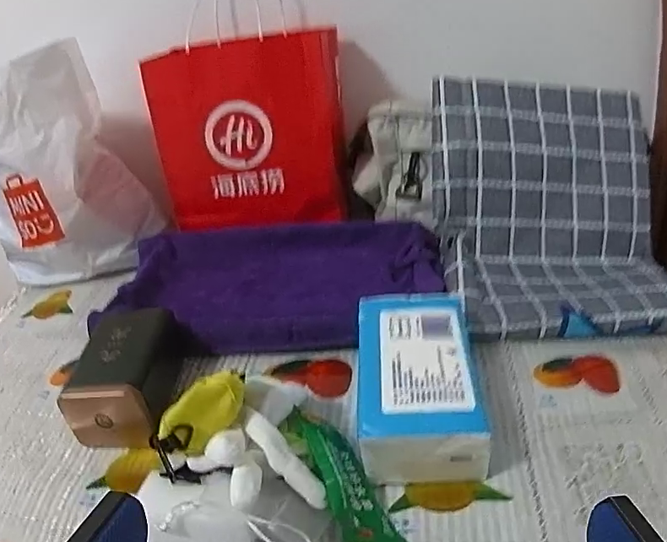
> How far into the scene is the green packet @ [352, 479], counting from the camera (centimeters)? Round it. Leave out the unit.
33
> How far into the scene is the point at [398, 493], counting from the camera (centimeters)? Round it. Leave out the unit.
34
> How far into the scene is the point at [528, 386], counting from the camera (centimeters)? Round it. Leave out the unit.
42
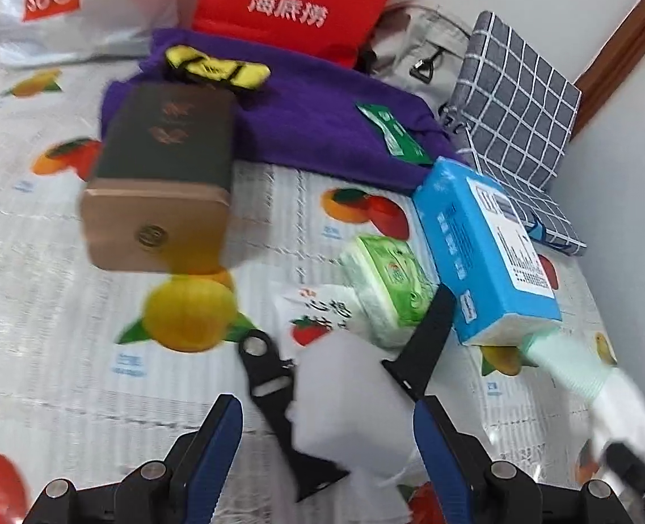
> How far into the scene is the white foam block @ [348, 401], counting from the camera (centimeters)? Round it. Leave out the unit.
13
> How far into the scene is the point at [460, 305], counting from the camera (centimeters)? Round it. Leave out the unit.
25
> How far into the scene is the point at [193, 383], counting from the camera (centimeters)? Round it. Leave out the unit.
16
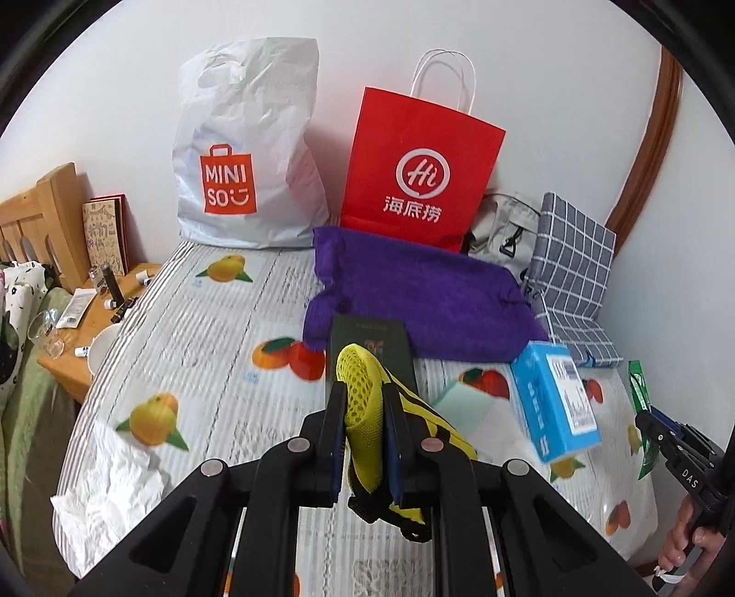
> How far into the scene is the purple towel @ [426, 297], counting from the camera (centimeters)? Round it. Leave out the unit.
43
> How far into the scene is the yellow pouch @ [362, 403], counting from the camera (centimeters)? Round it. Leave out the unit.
10
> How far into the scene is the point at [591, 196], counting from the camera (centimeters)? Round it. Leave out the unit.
50
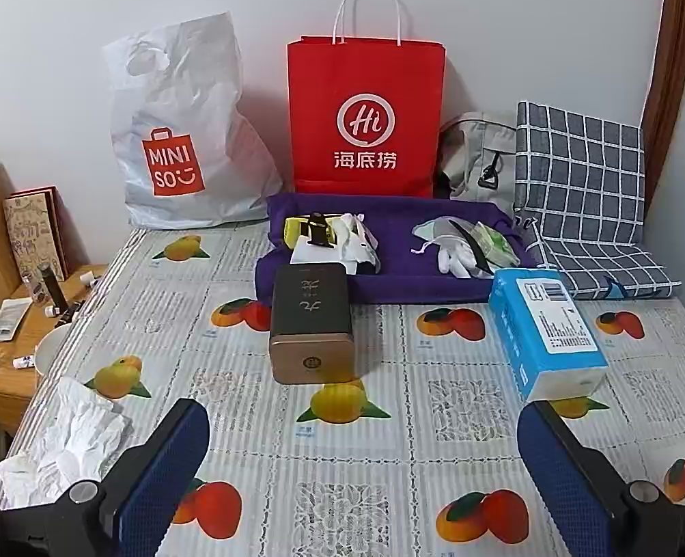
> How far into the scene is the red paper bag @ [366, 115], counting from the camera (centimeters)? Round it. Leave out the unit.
59
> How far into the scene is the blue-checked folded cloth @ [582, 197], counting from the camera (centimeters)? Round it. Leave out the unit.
59
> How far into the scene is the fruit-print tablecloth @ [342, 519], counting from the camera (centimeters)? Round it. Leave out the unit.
31
